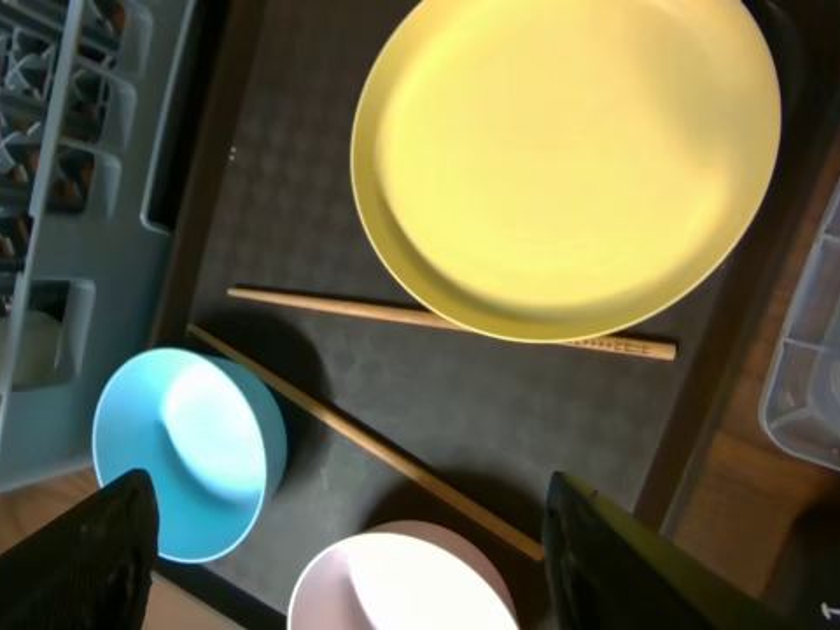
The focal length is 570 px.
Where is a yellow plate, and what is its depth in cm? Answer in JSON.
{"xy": [567, 130], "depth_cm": 27.2}
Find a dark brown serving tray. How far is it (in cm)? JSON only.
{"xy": [510, 412], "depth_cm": 29.0}
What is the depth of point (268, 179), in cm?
33.7
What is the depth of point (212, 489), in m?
0.36
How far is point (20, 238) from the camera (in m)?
0.41
